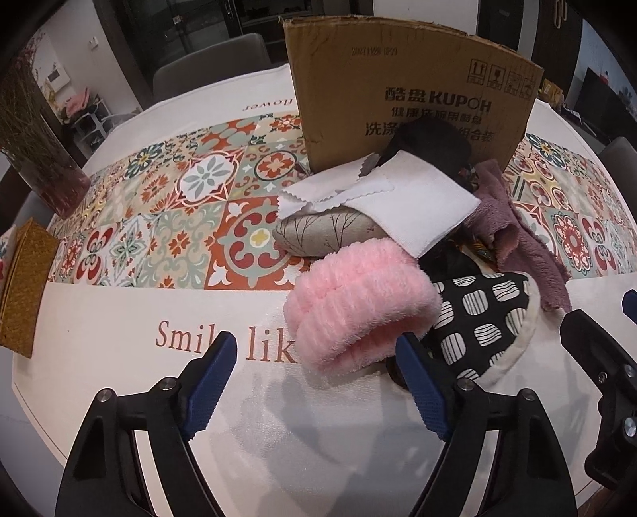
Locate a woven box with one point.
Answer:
[20,286]

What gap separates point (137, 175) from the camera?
311mm

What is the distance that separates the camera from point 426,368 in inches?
3.21

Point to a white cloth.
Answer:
(398,203)

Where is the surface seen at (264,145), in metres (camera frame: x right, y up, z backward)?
(-0.066, 0.161, -0.281)

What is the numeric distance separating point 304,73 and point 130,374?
29.4 cm

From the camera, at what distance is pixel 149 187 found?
11.27 inches

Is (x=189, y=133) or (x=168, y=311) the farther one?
(x=189, y=133)

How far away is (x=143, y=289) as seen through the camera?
0.207m

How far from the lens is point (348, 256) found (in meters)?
0.132

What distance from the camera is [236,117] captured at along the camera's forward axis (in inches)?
13.25

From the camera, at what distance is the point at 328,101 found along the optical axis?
154mm

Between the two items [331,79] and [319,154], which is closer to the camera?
[331,79]

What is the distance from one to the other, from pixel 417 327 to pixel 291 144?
0.253 meters

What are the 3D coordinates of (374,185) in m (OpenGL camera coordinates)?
(0.042, 0.061, -0.165)

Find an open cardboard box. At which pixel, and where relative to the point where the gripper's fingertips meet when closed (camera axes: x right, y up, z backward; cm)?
(414, 92), offset (7.7, 17.4, -1.2)

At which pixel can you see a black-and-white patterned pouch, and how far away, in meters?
(482, 322), 0.124 meters

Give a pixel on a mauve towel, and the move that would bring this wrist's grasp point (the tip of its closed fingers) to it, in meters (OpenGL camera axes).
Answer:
(513, 226), offset (0.157, 0.070, -0.015)

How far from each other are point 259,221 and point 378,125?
138mm

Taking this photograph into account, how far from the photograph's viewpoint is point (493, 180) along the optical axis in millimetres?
184

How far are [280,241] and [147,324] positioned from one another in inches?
6.03

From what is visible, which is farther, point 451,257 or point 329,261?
point 451,257

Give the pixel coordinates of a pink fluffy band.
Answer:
(358, 302)
